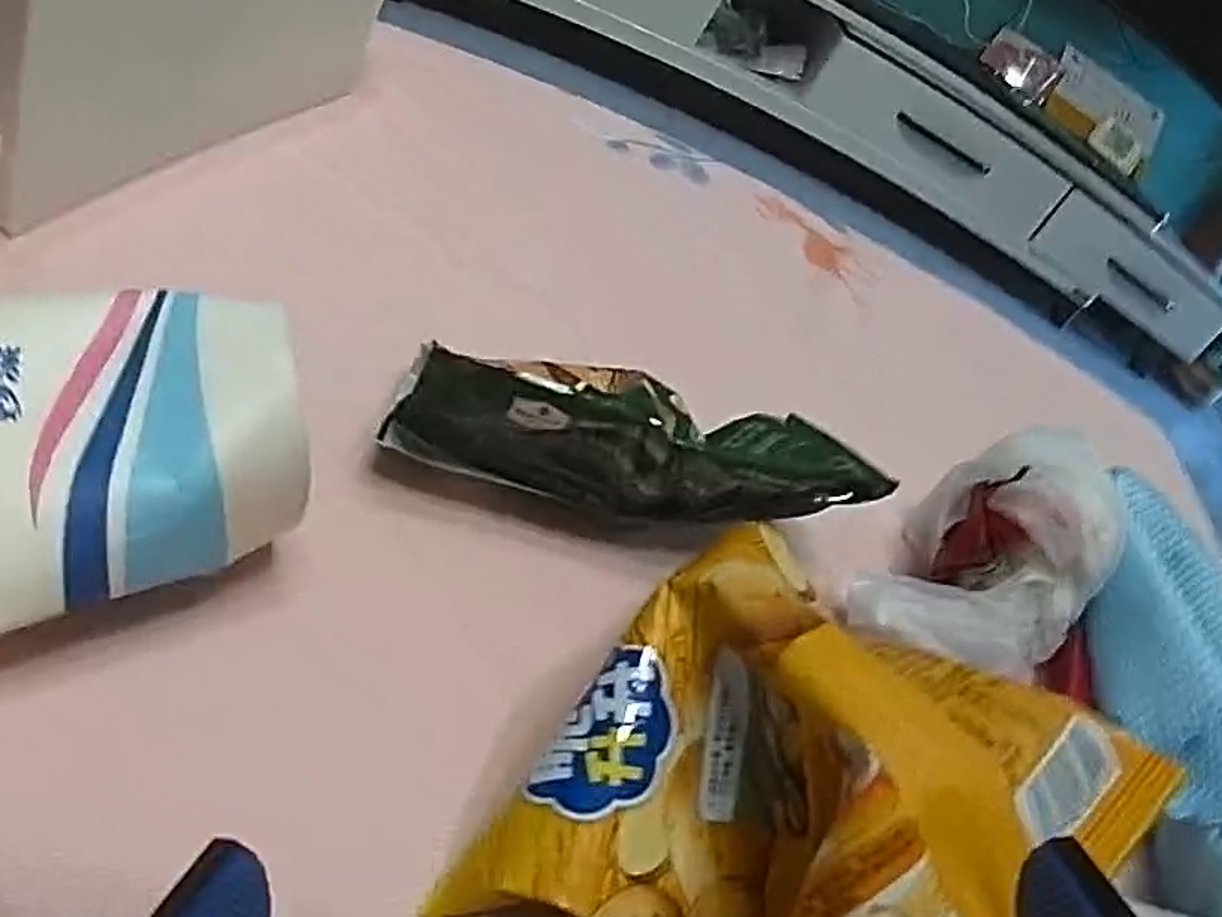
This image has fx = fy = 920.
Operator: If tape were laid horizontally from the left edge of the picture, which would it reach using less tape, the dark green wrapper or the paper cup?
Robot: the paper cup
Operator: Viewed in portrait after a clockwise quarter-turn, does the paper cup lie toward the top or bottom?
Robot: top
